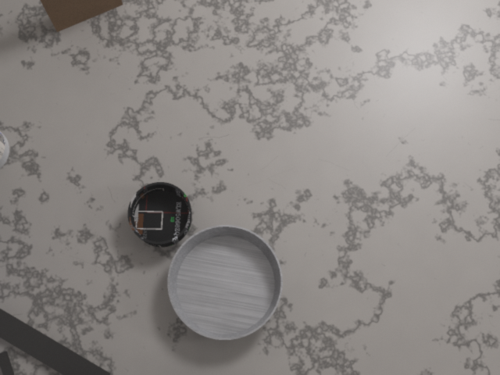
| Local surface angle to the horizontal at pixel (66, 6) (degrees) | 90 |
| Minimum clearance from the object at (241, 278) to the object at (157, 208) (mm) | 7 |
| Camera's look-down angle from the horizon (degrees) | 75 |
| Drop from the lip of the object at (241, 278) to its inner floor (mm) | 21 |
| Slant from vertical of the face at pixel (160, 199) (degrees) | 90 |
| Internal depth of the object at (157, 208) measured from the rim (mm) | 21 |
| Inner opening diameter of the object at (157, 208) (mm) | 58 |
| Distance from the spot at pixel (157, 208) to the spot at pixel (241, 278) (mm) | 111 |
